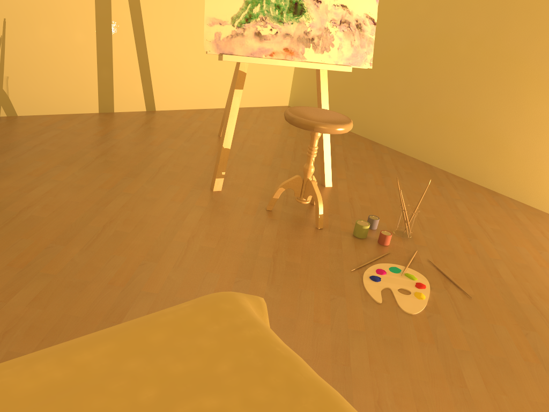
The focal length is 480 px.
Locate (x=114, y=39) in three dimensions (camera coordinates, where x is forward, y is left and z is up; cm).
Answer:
(357, 120, 125)

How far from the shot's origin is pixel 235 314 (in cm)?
105

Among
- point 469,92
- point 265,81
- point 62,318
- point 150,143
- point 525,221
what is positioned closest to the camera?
point 62,318

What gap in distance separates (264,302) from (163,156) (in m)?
2.08

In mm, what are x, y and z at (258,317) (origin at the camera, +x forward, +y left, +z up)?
(1079, 36, -253)

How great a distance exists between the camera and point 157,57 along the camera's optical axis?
3848 mm

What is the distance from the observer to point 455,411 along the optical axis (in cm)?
146

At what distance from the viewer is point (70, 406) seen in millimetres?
771

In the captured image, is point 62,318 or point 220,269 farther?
point 220,269

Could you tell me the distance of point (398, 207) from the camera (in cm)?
289

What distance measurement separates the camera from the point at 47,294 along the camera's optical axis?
5.48 ft

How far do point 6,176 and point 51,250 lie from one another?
81cm

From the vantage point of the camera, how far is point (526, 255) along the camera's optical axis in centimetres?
255

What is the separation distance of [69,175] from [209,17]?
1.13m

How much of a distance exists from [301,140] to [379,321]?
2.29 metres

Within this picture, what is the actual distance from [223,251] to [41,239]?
2.50 feet

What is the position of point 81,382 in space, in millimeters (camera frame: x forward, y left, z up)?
(821, 333, -305)

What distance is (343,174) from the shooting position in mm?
3294

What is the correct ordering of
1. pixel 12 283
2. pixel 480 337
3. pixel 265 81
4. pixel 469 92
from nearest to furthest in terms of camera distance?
pixel 12 283
pixel 480 337
pixel 469 92
pixel 265 81

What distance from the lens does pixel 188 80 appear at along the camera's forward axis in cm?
411

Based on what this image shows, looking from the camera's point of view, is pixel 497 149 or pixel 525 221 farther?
pixel 497 149

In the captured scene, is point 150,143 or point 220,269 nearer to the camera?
point 220,269

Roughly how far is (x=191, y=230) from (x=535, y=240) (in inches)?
77.7
